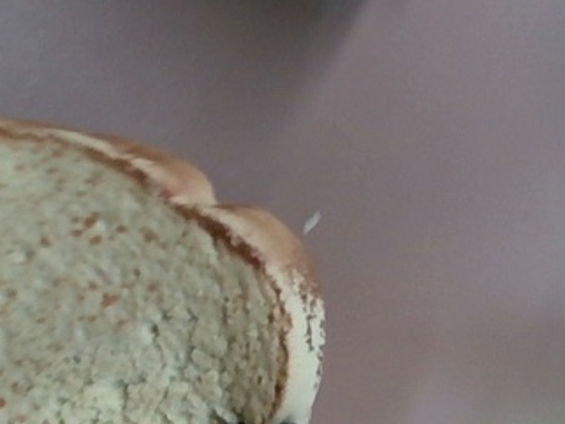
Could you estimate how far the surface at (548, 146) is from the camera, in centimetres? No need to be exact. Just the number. 44
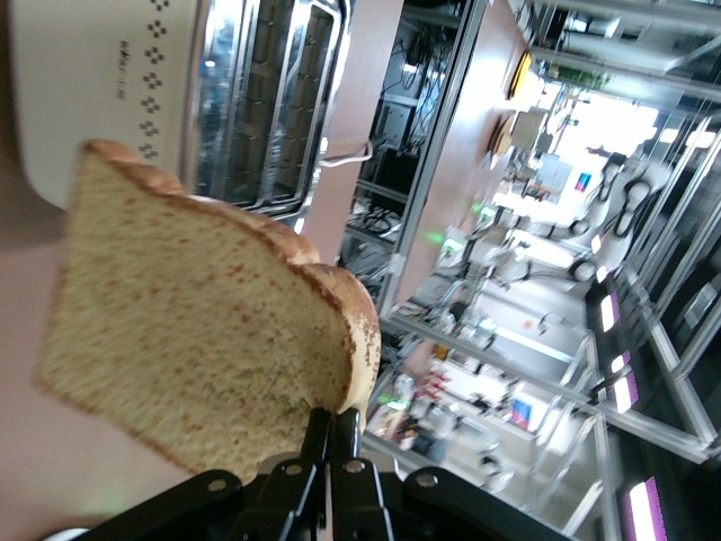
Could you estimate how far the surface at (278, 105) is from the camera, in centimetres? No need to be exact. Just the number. 29
